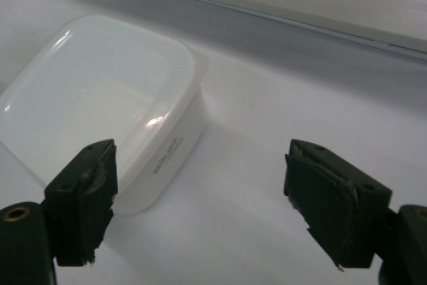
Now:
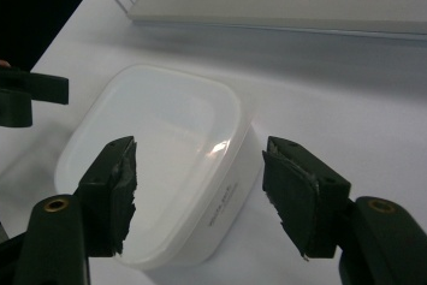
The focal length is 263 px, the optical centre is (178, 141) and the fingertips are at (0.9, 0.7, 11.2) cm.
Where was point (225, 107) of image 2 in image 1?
[177, 68]
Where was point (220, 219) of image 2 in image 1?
[166, 167]
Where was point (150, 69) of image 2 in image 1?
[106, 23]
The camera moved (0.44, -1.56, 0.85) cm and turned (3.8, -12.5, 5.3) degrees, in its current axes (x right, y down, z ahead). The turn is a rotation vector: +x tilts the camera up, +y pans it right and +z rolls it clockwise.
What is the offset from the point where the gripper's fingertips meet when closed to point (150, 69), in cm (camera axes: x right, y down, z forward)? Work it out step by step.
Match in image 1: (106, 23)
Lens distortion: small
With the camera's turn undone = (106, 23) rotated by (-3.8, 12.5, -5.3) degrees = (157, 51)
Parallax in y = 51 - 69 = -18 px
Pixels from centre = 51 - 141 = -90 px
Depth = (focal length * move down - pixels from centre * move ahead) / parallax = (263 * (-1.56) - (-90) * 0.85) / (-18) = (-410.28 - (-76.5)) / (-18) = -333.78 / (-18) = 18.5 cm
Right of the camera = (x - centre x) * depth / focal length = (150 - 178) * 18.5 / 263 = -2.0 cm
Down from the camera = (y - centre y) * depth / focal length = (69 - 141) * 18.5 / 263 = -5.1 cm
Offset = (right, down, depth) - fingertips = (-2.0, -5.1, 18.5) - (0.9, 0.7, 11.2) = (-2.9, -5.8, 7.3) cm
Would the fingertips close on that exact spot? no
